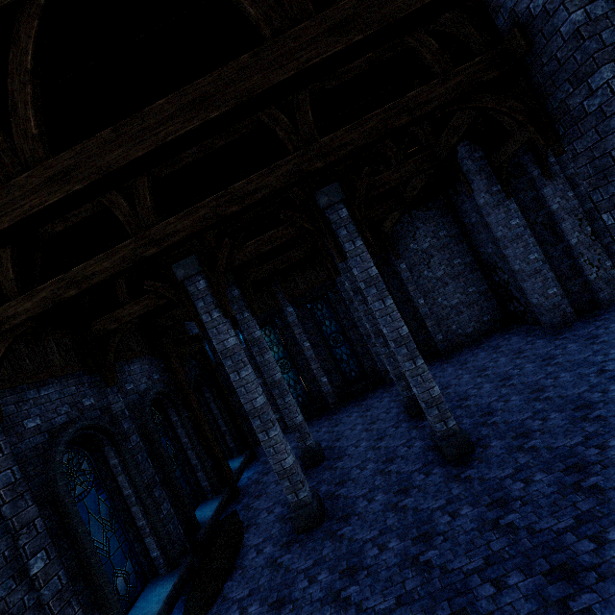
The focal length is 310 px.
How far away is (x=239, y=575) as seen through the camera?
23.1ft

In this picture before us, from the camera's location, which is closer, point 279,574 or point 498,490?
point 498,490

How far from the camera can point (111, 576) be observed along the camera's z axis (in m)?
6.47

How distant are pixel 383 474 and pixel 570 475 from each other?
403cm

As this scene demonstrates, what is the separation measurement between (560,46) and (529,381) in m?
8.22

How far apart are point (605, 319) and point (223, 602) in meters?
14.0

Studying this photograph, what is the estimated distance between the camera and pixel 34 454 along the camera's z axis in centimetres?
578

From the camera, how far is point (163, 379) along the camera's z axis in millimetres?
10789

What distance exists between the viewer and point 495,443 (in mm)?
7207

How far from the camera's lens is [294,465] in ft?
24.8

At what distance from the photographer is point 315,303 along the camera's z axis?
52.2 feet

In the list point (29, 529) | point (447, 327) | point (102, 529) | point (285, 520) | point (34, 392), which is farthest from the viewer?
point (447, 327)

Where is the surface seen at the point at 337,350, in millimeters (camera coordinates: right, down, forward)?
(1555, 2197, 15797)

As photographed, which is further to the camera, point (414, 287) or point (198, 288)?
point (414, 287)

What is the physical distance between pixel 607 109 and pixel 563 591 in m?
6.20

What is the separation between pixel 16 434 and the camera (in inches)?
223

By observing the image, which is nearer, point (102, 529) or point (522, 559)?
point (522, 559)

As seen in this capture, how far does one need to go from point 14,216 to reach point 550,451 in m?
9.18

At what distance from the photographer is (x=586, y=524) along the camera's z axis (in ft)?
14.9

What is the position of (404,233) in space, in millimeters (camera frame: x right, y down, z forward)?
(4804, -3705, 15297)

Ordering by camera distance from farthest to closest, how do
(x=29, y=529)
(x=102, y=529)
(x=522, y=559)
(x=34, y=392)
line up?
1. (x=102, y=529)
2. (x=34, y=392)
3. (x=29, y=529)
4. (x=522, y=559)

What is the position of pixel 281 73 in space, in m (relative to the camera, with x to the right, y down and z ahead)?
(-0.25, -2.18, 2.87)

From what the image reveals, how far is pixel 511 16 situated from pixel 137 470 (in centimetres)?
1136
